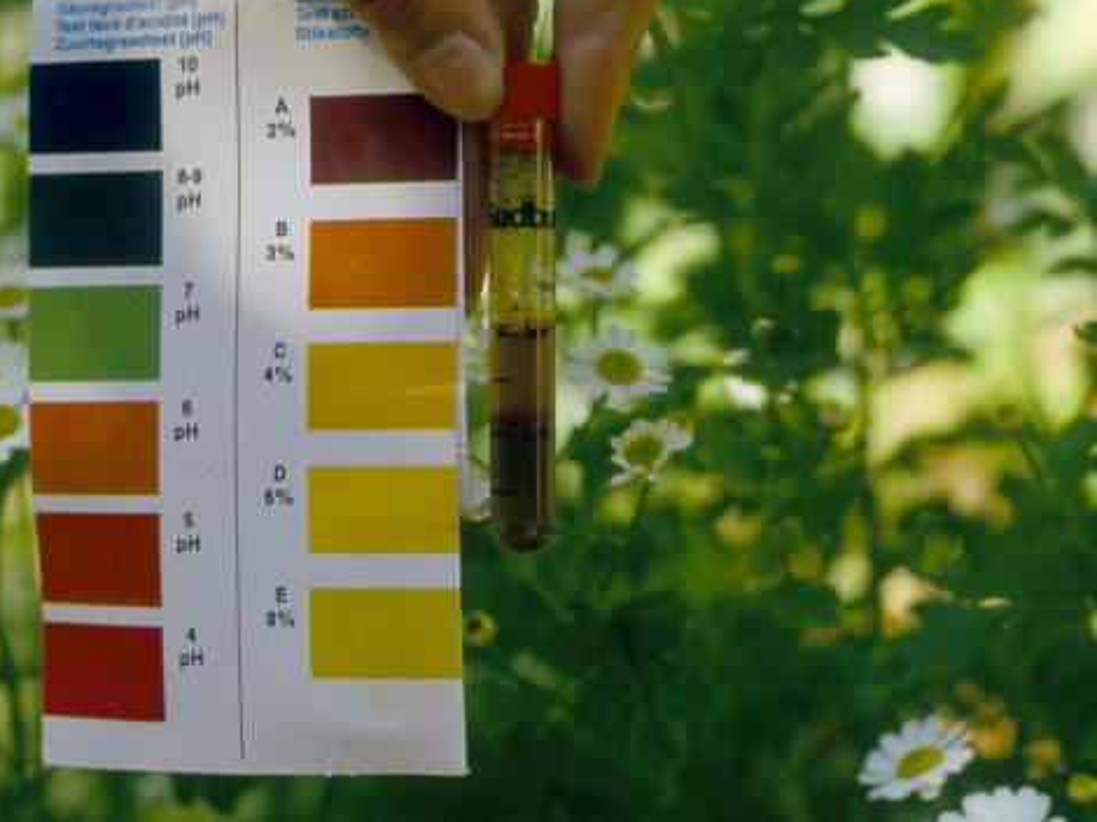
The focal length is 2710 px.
> Let me know whether the glass test tube at (523,307) exceeds 2.4 centimeters in width. Return a boolean.
false
> how long is the glass test tube at (523,307) actually, not in the image
(Unit: centimetres) Number only.
10.0
> Any idea how far the glass test tube at (523,307) is from the ph test chart card at (241,381), in centimetres? Number only.
6.1
